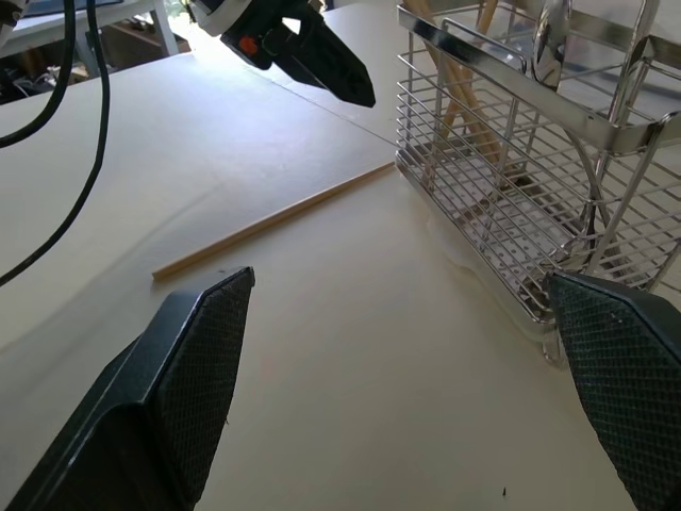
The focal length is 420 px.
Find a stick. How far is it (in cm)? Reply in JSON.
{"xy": [216, 247], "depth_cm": 32.8}
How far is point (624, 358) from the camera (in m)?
0.07
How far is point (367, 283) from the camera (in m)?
0.29
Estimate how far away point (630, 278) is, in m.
0.25
